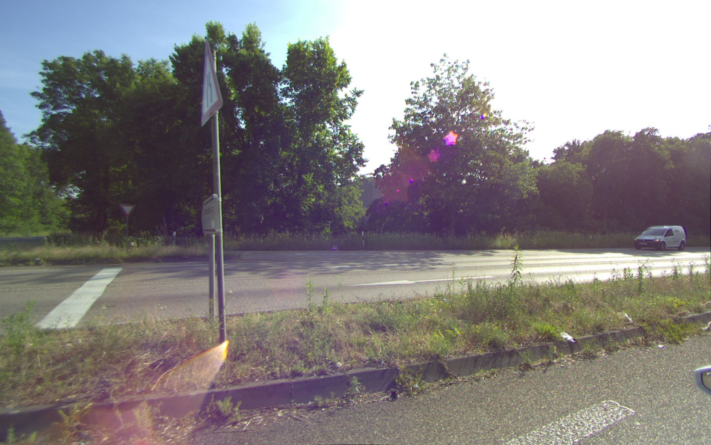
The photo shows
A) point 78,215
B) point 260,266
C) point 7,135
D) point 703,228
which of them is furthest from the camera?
point 7,135

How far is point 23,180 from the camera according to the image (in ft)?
237

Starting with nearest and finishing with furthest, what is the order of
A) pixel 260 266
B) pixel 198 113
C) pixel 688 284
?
pixel 198 113 → pixel 688 284 → pixel 260 266

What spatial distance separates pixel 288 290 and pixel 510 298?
14.4ft

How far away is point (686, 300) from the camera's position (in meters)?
6.50

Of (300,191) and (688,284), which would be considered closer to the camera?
(688,284)

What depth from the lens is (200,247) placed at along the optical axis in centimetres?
1398

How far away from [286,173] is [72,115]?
1898 centimetres

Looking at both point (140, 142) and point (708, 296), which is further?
point (140, 142)

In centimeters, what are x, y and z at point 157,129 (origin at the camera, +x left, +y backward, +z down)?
(1378, -2498, -630)

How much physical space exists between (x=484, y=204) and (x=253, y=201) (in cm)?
2122

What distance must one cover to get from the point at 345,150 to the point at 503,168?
12827 millimetres

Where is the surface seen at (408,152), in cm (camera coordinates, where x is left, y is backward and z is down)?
(-382, -2753, -526)

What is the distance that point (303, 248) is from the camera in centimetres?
1894

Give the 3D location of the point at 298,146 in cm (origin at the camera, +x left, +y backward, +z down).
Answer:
(400, -2451, -509)

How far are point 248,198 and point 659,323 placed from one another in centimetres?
2310

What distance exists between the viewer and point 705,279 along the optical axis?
878cm

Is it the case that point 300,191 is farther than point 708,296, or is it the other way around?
point 300,191

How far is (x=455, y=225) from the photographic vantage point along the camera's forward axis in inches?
1232

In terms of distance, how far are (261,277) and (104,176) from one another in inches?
1286

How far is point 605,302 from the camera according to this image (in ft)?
20.5

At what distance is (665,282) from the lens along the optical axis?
797 centimetres

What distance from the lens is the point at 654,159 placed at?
3704 cm
